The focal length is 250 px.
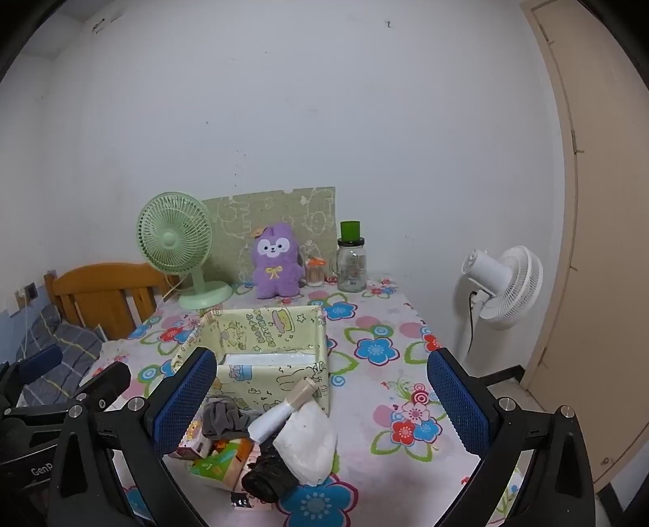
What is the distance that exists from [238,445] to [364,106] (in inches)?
33.25

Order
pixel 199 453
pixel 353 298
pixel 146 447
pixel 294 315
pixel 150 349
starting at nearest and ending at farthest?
pixel 146 447 → pixel 199 453 → pixel 294 315 → pixel 150 349 → pixel 353 298

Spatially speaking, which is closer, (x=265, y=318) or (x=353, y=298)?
(x=265, y=318)

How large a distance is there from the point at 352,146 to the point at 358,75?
0.252 m

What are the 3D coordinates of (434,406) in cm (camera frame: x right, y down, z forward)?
(15.2, 19.2, 28.0)

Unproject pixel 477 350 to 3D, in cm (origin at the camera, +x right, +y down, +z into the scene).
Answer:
(71.7, 39.5, 96.3)

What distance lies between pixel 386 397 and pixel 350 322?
221 millimetres

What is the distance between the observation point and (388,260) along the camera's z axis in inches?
31.45

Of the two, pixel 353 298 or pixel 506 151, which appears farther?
pixel 506 151

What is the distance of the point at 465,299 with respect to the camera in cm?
85.5

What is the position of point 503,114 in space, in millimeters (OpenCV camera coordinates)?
(681, -583, 654)

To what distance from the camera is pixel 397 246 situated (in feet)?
2.585

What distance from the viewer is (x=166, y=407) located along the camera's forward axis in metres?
0.058

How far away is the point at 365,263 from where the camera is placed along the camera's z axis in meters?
0.663

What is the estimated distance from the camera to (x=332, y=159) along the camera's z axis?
2.310ft

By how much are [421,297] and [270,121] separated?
0.765 meters

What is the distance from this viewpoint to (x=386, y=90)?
2.103 ft

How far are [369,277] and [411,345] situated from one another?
361mm

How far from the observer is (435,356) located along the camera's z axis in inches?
3.78

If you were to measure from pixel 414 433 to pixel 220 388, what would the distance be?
0.798ft

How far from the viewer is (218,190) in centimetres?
70.9

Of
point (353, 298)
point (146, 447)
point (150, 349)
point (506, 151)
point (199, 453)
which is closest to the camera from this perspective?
point (146, 447)

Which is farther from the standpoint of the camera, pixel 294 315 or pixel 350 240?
pixel 350 240
